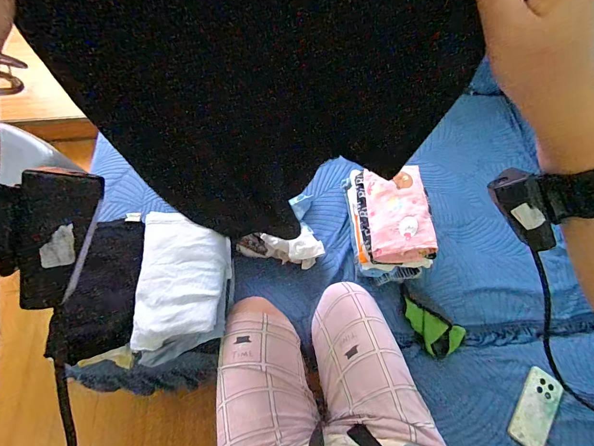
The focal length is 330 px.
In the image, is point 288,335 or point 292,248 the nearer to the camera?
point 288,335

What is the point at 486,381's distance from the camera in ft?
2.329

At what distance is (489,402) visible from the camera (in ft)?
2.264

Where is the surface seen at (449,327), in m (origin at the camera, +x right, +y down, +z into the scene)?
(0.366, 0.247, 0.756)

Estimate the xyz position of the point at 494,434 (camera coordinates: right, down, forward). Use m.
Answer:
(0.419, 0.446, 0.659)

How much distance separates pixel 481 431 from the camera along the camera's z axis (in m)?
0.664

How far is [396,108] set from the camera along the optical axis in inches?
11.25

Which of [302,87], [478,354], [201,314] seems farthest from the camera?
[478,354]

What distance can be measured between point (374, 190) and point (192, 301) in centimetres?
44.9

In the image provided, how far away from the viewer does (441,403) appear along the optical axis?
69.7 cm

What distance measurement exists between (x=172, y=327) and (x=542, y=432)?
0.793m

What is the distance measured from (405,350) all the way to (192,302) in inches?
19.18

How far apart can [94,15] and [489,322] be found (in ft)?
2.927

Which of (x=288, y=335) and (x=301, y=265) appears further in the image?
(x=301, y=265)

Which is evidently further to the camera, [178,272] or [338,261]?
[338,261]

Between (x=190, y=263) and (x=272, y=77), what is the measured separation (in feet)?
1.478

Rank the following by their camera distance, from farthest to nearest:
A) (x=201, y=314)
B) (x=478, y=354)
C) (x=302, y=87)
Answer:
(x=478, y=354) > (x=201, y=314) > (x=302, y=87)

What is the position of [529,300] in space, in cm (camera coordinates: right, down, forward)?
(57.8, 19.1, 77.3)

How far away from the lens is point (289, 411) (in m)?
0.578

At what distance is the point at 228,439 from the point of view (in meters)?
0.549

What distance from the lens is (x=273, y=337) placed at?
65.7 cm

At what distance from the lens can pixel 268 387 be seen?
1.925 ft

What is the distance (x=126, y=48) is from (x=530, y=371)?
94.3cm
